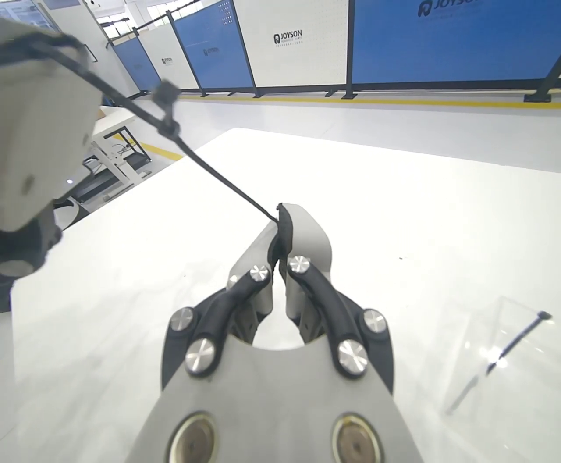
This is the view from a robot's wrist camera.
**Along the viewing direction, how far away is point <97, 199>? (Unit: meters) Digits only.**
1.70

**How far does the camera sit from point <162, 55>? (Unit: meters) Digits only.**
3.08

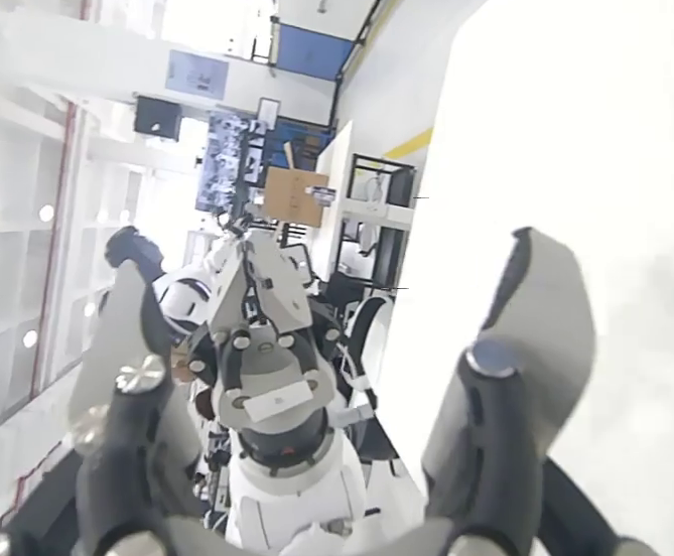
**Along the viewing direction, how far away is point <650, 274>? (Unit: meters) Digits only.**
0.27

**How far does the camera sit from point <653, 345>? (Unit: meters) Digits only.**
0.27

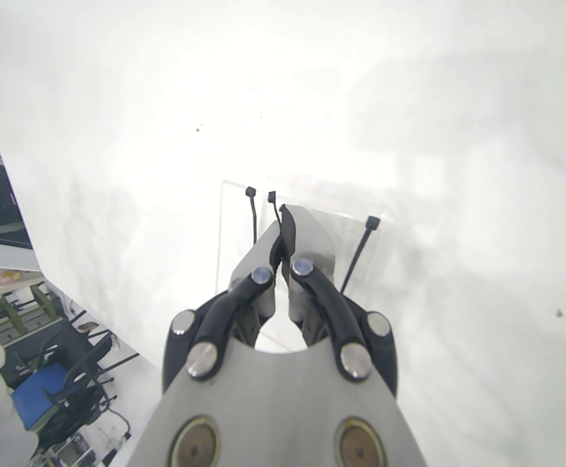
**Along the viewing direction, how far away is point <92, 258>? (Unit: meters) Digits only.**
0.33

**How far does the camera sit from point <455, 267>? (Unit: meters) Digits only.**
0.11

